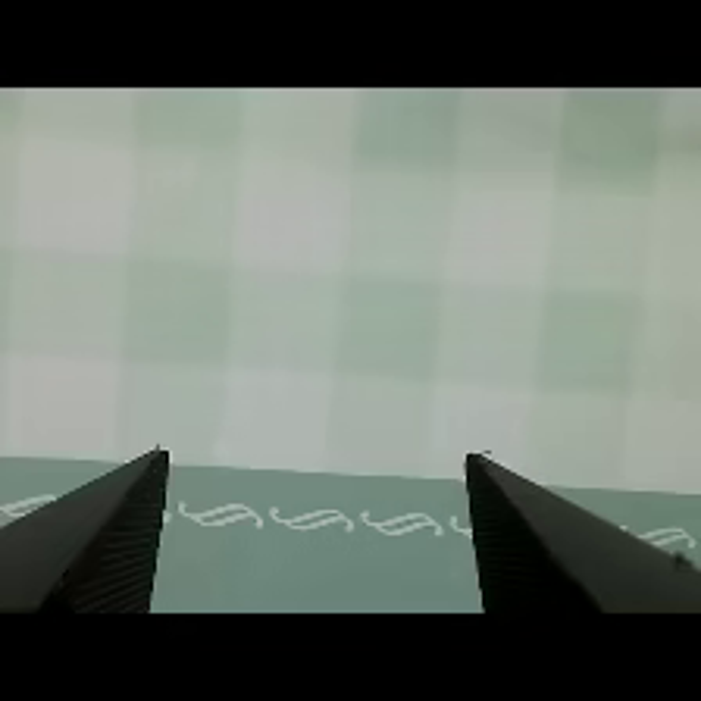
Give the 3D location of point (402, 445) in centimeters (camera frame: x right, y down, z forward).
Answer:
(2.9, 3.3, 29.4)

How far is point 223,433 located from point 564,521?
0.206 metres

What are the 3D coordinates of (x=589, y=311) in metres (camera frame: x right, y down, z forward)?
(0.104, -0.020, 0.296)

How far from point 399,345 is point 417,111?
89mm

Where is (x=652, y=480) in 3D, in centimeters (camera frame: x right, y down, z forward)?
(13.2, 4.8, 30.5)

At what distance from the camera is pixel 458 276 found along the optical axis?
0.953 ft

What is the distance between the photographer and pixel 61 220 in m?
0.275

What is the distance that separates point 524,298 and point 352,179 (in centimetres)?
8.1

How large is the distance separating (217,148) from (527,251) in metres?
0.124

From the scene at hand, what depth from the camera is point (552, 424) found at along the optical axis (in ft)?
0.981

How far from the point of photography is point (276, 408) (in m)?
0.288

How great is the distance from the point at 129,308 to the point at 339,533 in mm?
118

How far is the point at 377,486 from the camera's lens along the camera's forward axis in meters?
0.294

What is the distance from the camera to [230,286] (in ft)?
0.928

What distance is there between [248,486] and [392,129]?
5.76 inches

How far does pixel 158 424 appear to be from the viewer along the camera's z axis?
28.4cm

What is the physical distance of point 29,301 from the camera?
27.6cm

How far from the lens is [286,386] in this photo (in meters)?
0.288
